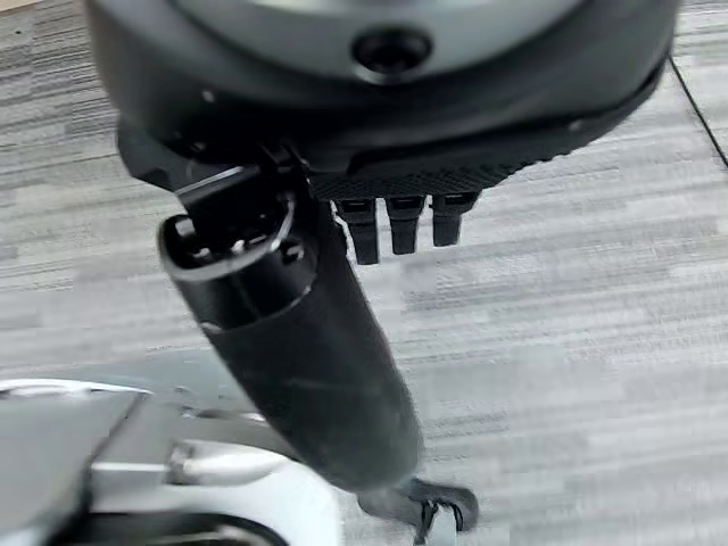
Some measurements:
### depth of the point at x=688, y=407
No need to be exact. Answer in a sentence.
I'd say 56 centimetres.

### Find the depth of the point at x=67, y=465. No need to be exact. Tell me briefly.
17 centimetres or so.

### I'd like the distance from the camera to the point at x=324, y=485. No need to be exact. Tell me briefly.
Roughly 17 centimetres from the viewpoint.

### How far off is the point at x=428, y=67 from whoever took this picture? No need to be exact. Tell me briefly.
Roughly 5 centimetres.

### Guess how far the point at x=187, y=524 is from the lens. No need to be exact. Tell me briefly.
Approximately 15 centimetres.

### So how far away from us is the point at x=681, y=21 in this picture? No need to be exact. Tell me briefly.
Around 59 centimetres.

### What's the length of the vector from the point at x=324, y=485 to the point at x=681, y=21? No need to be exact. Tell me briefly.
Best guess: 92 centimetres.

